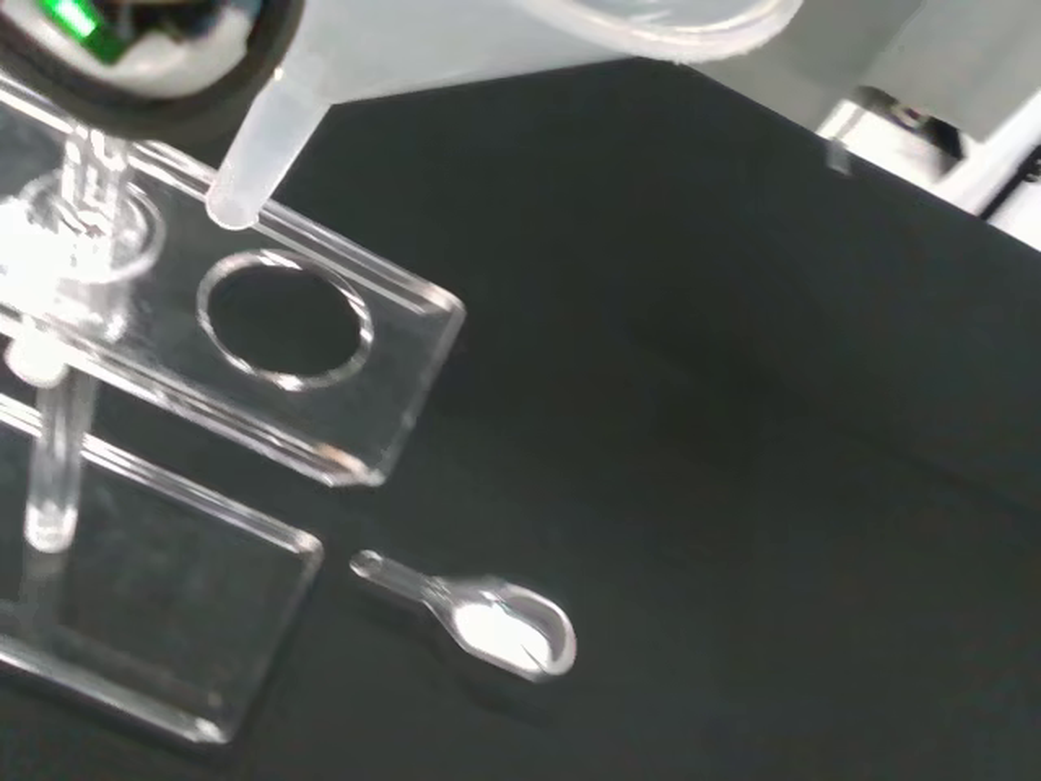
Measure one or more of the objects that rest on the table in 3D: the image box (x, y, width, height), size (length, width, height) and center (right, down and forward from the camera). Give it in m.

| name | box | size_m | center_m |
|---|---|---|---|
| clear plastic spoon | [351, 550, 226, 132] | [0.109, 0.030, 0.019] | [-0.023, 0.098, 0.448] |

